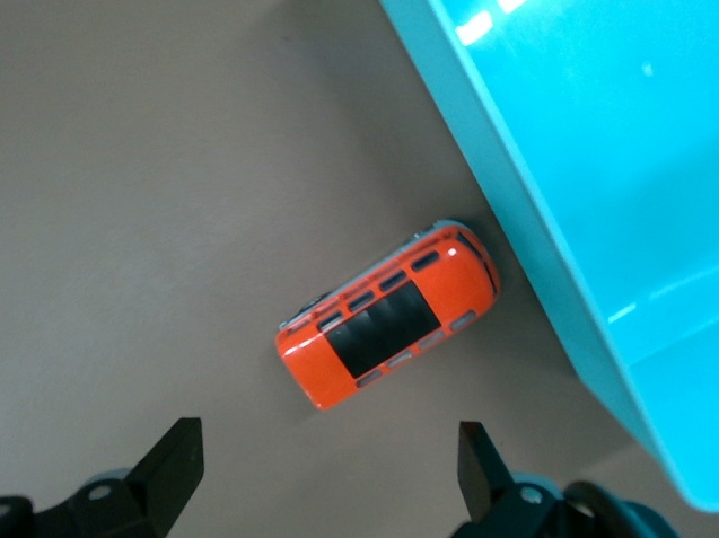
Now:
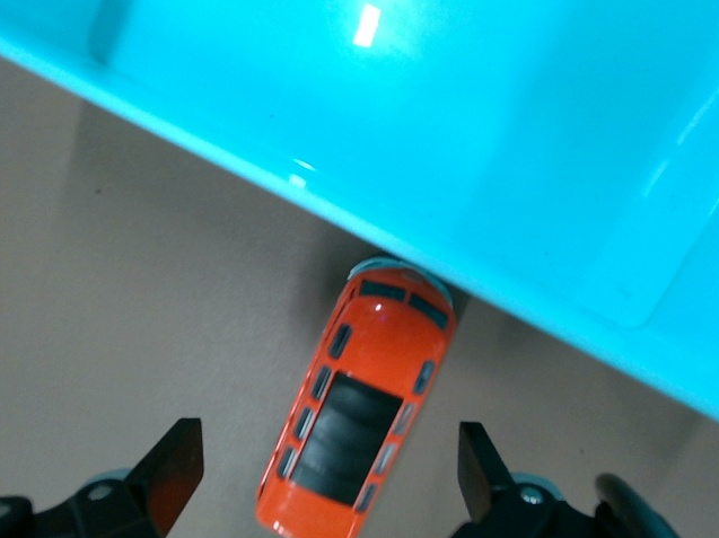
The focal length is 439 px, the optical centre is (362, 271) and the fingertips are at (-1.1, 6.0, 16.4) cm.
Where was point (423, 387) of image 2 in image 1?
[456, 327]
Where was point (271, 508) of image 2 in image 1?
[295, 342]
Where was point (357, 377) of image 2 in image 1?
[421, 291]
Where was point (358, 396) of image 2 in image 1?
[414, 305]
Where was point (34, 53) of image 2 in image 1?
out of view
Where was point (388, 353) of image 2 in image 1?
[452, 288]
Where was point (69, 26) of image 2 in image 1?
out of view
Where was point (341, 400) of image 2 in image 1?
[400, 301]
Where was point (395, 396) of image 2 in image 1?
[438, 320]
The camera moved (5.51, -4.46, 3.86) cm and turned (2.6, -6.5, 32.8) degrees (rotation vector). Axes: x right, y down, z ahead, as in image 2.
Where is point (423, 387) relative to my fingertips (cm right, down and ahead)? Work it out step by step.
Match in image 1: (456, 327)
Lens distortion: small
Corrected for the turn = (456, 327) rotated by (-2.6, 6.5, -32.8) degrees = (529, 272)
Disparity in y = 272 - 387 = -115 px
Pixels from centre = 272 - 271 = 1 px
Depth = (focal length × move down - pixels from centre × move ahead) / disparity = (439 × (-4.46) - 1 × 3.86) / (-115) = (-1957.94 - 3.86) / (-115) = -1961.8 / (-115) = 17.1 cm
Right of the camera = (x - centre x) × depth / focal length = (423 - 362) × 17.1 / 439 = 2.4 cm
Down from the camera = (y - centre y) × depth / focal length = (387 - 271) × 17.1 / 439 = 4.5 cm
Offset = (right, down, depth) - fingertips = (2.4, 4.5, 17.1) - (-1.1, 6.0, 16.4) = (3.5, -1.5, 0.7) cm
Would the fingertips close on that exact spot? maybe
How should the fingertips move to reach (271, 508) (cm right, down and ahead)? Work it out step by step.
Match in image 1: (295, 342)
Lens distortion: small
Corrected for the turn = (295, 342) rotated by (-2.6, 6.5, -32.8) degrees = (397, 372)
Disparity in y = 372 - 508 = -136 px
Pixels from centre = 372 - 271 = 101 px
Depth = (focal length × move down - pixels from centre × move ahead) / disparity = (439 × (-4.46) - 101 × 3.86) / (-136) = (-1957.94 - 389.86) / (-136) = -2347.8 / (-136) = 17.3 cm
Right of the camera ≈ -3.6 cm
Down from the camera ≈ 9.5 cm
Offset = (right, down, depth) - fingertips = (-3.6, 9.5, 17.3) - (-1.1, 6.0, 16.4) = (-2.5, 3.5, 0.9) cm
Would the fingertips close on that exact spot? no
